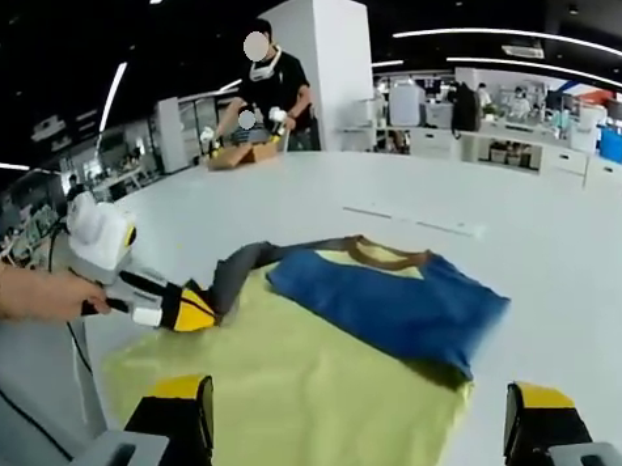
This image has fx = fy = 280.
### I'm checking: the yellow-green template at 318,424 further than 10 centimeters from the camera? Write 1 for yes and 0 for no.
1

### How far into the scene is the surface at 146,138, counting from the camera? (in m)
Depth: 5.130 meters.

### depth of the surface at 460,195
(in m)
About 0.590 meters.

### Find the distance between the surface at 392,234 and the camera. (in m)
The camera is 0.465 meters from the surface at 392,234.

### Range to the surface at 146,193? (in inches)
About 54.4 inches.

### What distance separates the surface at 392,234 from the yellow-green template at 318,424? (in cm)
Roughly 34.8 centimeters.

